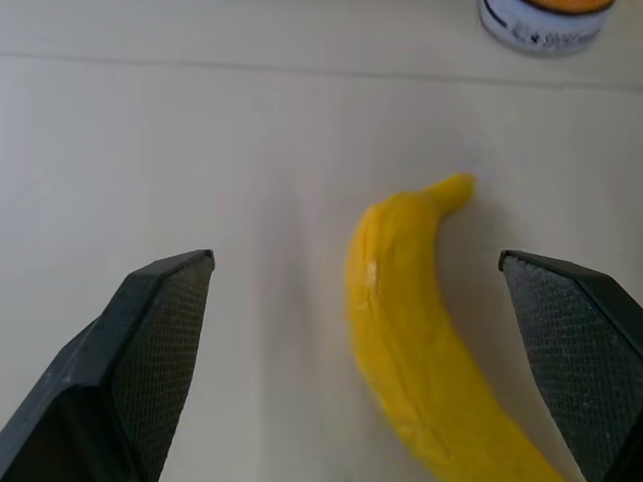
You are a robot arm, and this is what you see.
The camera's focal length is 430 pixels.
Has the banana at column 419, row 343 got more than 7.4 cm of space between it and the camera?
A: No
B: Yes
B
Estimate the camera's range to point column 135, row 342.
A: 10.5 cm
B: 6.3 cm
B
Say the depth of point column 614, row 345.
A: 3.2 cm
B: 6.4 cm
B
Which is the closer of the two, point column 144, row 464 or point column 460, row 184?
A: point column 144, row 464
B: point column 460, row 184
A
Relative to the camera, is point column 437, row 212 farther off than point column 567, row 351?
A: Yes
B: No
A
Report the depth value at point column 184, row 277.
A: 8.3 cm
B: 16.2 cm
A
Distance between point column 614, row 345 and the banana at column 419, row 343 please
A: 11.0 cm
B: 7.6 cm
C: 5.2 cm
B
